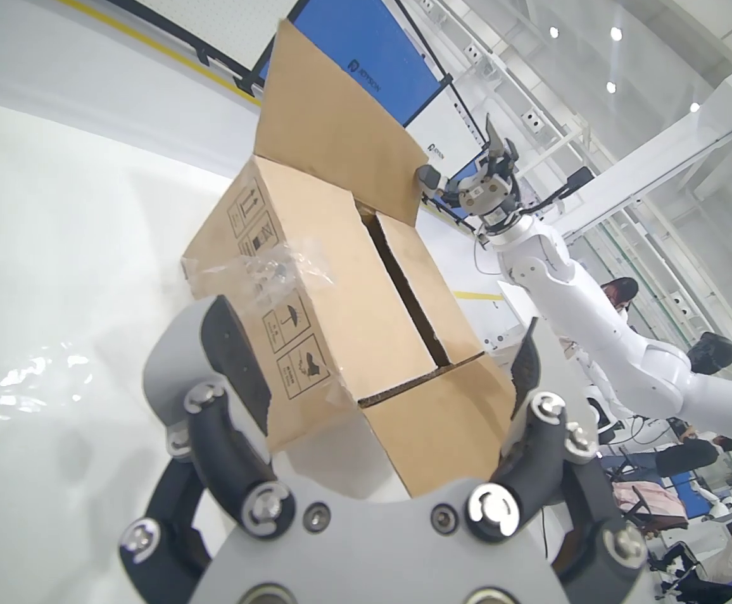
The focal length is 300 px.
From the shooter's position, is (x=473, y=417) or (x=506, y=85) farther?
(x=506, y=85)

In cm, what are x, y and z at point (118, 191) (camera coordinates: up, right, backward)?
(12.3, -27.5, -33.5)

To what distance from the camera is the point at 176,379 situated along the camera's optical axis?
0.260 ft

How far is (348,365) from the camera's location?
209 millimetres

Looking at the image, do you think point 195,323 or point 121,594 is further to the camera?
point 121,594

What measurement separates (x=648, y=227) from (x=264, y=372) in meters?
7.186

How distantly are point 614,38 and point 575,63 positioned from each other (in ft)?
2.822

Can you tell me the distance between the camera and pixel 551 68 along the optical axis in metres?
4.963

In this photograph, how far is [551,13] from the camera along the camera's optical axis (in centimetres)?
462.5

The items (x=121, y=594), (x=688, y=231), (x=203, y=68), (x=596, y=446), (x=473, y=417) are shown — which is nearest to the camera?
(x=596, y=446)

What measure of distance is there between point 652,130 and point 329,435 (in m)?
6.563

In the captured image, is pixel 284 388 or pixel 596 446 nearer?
pixel 596 446

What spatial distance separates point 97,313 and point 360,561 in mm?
314

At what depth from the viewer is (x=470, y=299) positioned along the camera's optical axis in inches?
132.92

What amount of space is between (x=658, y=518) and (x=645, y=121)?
5.554 m

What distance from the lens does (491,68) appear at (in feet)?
15.967

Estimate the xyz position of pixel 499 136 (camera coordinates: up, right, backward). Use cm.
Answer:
(21.7, 17.4, -38.5)

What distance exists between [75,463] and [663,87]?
6465 millimetres

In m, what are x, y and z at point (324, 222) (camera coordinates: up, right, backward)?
(0.075, -0.038, -0.286)

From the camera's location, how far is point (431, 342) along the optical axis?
1.163ft

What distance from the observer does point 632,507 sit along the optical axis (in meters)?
1.945

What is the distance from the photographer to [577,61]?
183.83 inches

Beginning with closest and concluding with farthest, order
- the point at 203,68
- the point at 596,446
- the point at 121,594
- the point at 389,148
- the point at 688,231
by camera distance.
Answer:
the point at 596,446 < the point at 121,594 < the point at 389,148 < the point at 203,68 < the point at 688,231
